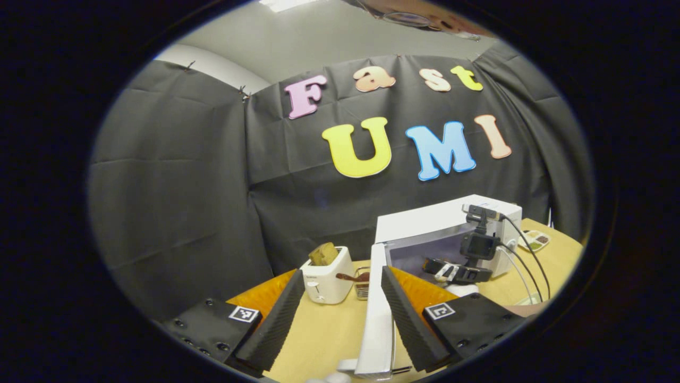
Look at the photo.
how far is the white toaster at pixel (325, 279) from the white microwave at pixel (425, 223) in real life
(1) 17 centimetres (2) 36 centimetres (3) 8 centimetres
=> 2
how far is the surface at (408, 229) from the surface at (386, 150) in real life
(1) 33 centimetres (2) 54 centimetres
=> 2
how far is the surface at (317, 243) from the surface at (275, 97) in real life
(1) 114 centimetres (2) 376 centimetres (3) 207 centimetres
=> 1
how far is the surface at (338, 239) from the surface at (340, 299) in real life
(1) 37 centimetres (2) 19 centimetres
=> 1
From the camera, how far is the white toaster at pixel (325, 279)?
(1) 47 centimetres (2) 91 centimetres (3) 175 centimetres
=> 1
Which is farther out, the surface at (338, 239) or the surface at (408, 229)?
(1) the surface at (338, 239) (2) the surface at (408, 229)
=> 1
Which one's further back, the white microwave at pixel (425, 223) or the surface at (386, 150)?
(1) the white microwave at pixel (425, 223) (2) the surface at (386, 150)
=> 2
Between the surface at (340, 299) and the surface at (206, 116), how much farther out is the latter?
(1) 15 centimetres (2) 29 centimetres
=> 1
